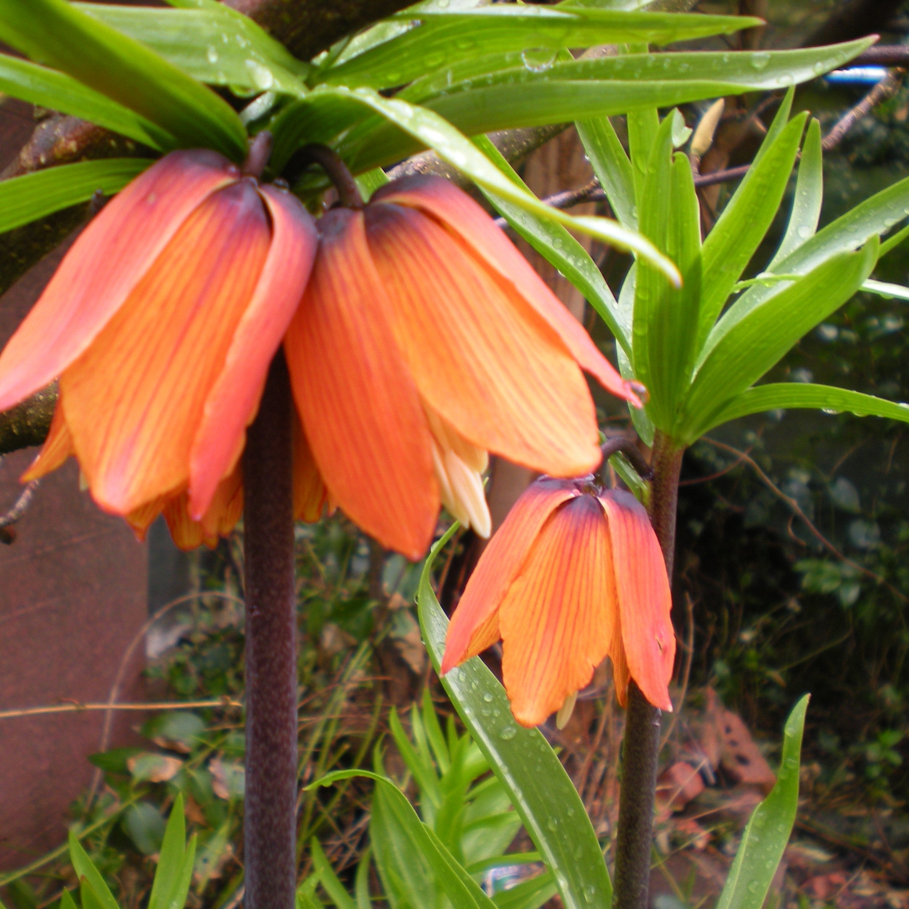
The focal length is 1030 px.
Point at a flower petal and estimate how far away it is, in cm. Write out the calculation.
Location: (361, 394)
Opposite edges: (320, 222), (404, 554)
Size in the image = √((404 - 320)² + (554 - 222)²) = 342 px
Physical size ≈ 5.3 cm
Depth = focal length · physical size / size in the image = 1030 · 5.3 / 342 = 16.0 cm
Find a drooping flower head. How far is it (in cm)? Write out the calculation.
Location: (435, 362)
Opposite edges: (388, 185), (481, 534)
Size in the image = √((481 - 388)² + (534 - 185)²) = 361 px
Physical size ≈ 5.7 cm
Depth = focal length · physical size / size in the image = 1030 · 5.7 / 361 = 16.3 cm
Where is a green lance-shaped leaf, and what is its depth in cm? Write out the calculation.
Location: (537, 99)
Opposite edges: (278, 135), (864, 45)
Size in the image = √((864 - 278)² + (135 - 45)²) = 593 px
Physical size ≈ 10.1 cm
Depth = focal length · physical size / size in the image = 1030 · 10.1 / 593 = 17.5 cm
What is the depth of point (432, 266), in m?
0.167
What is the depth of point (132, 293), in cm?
16.0
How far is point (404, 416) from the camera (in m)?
0.159
